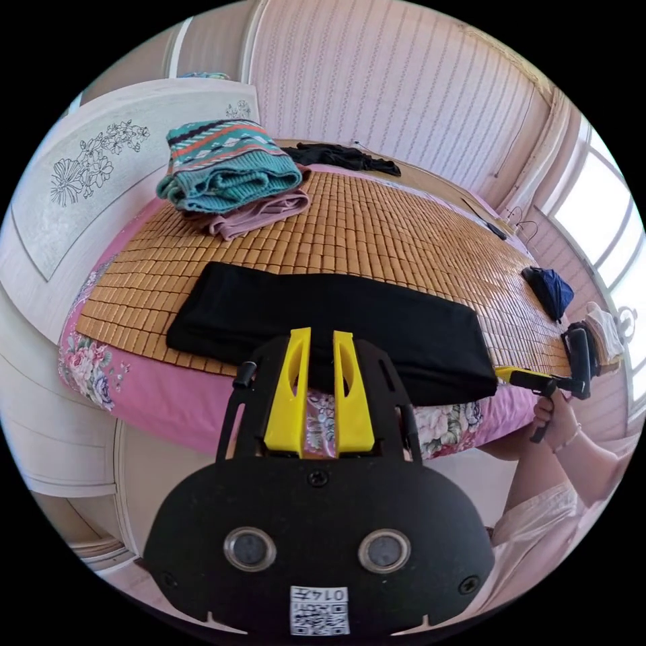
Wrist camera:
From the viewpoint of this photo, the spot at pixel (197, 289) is 27.1 centimeters away.
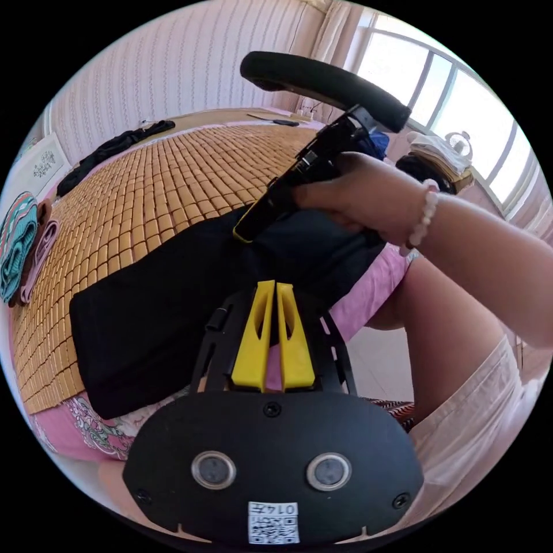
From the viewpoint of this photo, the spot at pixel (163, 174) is 30.3 centimeters away.
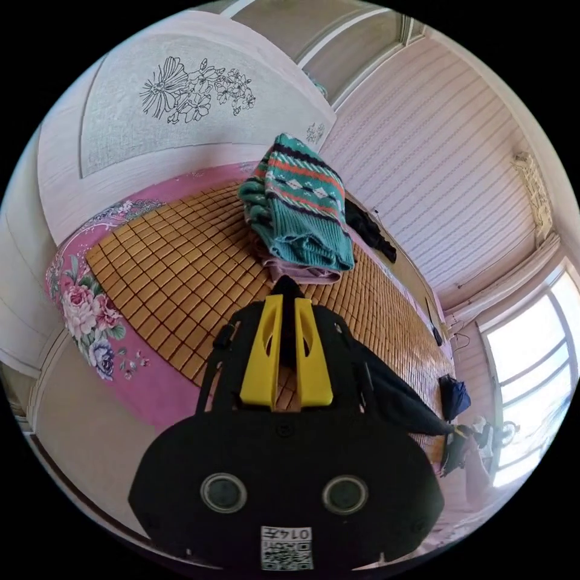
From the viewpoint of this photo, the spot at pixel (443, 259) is 160.7 centimeters away.
